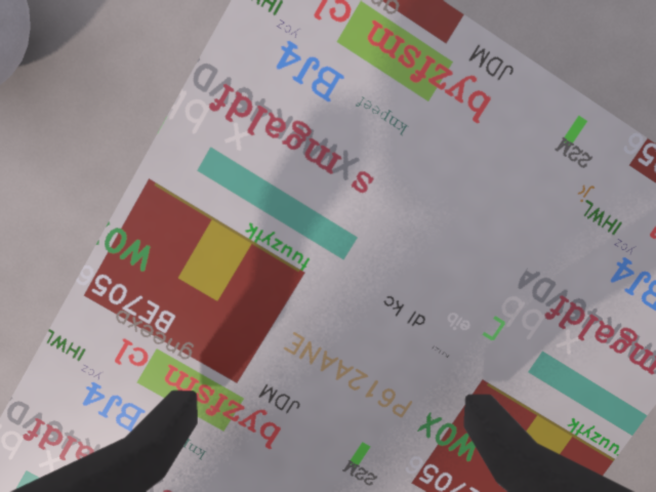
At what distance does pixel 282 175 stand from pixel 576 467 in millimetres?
118

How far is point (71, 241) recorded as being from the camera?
135 millimetres

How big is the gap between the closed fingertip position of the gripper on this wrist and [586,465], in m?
0.105

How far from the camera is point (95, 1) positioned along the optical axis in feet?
0.414

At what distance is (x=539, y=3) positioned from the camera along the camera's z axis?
0.418ft

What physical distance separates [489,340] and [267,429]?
0.297ft

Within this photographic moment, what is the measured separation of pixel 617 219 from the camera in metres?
0.135

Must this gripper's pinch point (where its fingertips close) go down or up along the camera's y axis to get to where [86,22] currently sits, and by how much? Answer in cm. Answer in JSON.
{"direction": "up", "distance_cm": 13.3}

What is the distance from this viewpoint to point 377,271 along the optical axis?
13.6cm

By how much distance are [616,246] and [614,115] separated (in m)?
0.047

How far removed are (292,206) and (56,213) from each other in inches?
3.31

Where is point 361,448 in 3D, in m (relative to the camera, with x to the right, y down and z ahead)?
(0.013, 0.078, 0.144)

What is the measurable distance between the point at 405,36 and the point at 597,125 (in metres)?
0.074

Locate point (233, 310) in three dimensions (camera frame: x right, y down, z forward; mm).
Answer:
(-35, 24, 138)

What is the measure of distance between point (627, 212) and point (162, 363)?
179 mm

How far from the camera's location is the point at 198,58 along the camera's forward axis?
0.421ft

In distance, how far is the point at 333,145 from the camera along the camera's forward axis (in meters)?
0.132

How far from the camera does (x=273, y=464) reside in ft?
0.473

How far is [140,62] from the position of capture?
0.128 metres

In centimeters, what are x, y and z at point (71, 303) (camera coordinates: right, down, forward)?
(-9.4, 2.1, 13.7)

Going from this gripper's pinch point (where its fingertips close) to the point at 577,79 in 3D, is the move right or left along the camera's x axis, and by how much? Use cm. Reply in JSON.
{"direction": "right", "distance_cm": 8.6}

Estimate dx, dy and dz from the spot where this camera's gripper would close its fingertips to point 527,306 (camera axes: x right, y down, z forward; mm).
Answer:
(73, -35, 8)
